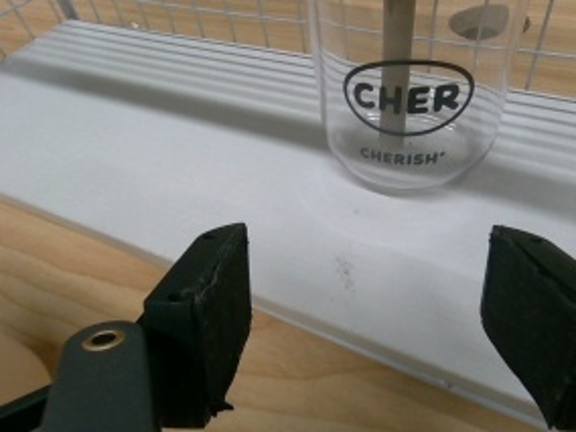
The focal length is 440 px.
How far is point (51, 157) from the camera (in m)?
0.222
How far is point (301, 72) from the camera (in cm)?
24.4
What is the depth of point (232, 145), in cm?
21.1
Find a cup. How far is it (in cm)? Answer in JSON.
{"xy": [412, 55], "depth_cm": 12.9}
